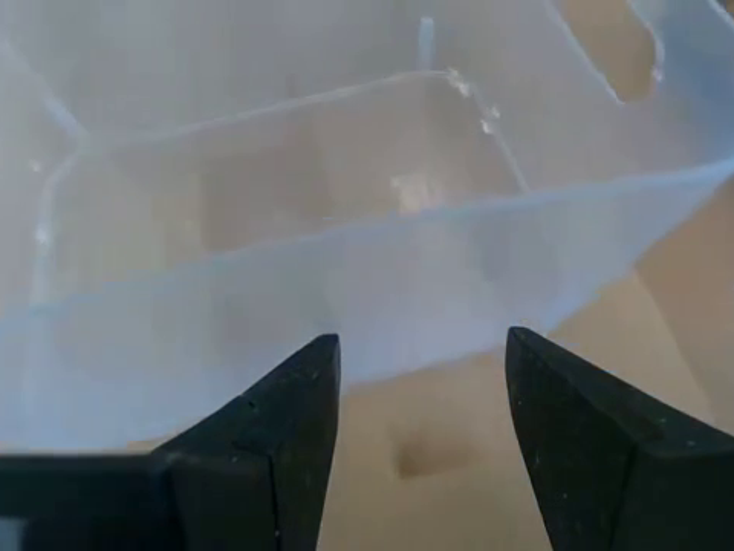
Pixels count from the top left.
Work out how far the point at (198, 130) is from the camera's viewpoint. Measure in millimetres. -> approximately 211 millimetres
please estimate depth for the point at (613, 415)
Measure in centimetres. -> approximately 6.7 centimetres
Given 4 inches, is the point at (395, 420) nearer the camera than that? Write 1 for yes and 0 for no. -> 0
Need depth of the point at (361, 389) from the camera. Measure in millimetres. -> approximately 155 millimetres
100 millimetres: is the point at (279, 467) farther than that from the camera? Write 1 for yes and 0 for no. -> 0
